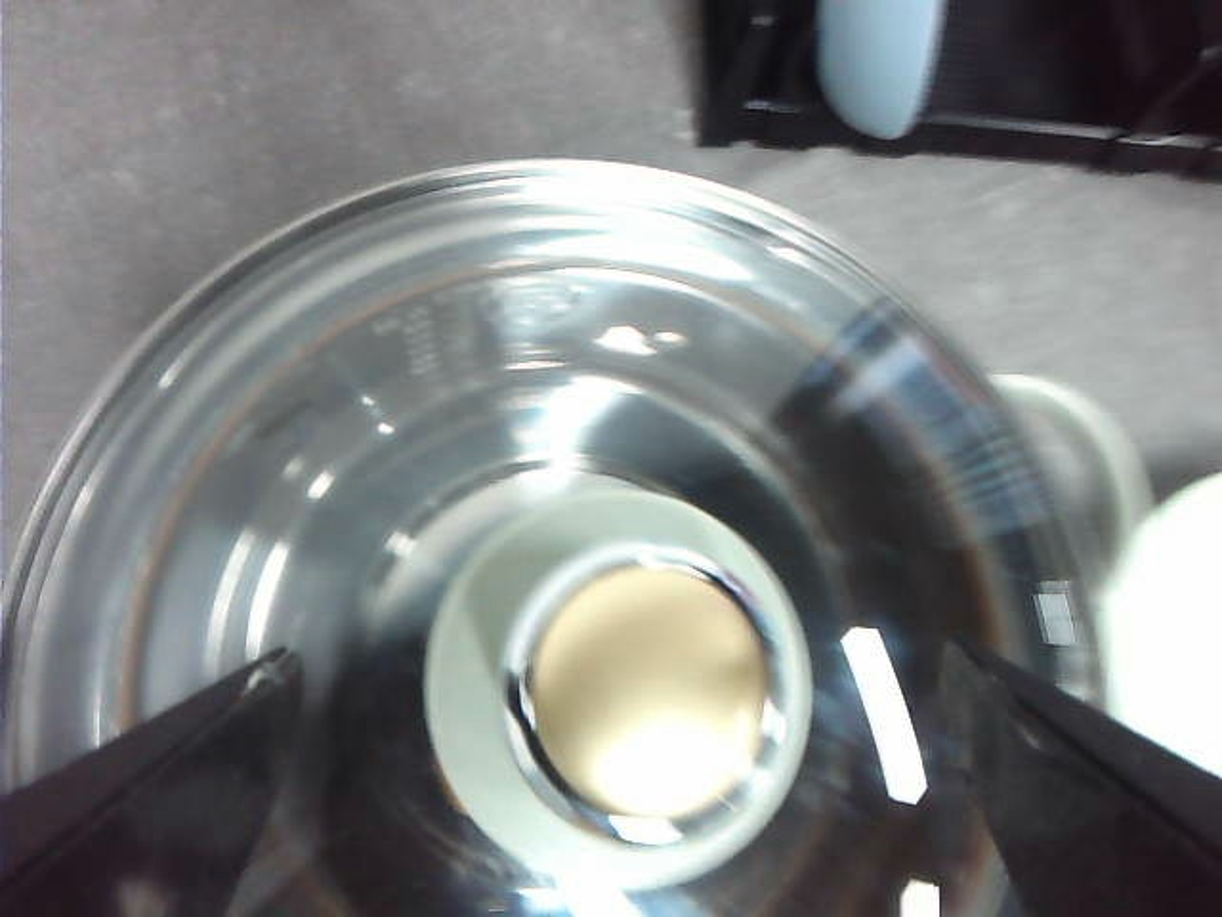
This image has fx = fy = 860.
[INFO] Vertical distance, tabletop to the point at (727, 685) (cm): 19.3
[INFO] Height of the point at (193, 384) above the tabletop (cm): 13.6
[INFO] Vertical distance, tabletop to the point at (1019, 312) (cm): 0.0
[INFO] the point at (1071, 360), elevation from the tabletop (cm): 0.0
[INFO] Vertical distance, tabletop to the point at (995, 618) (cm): 12.1
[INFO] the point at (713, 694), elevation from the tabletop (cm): 19.4
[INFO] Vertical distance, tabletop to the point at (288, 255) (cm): 14.3
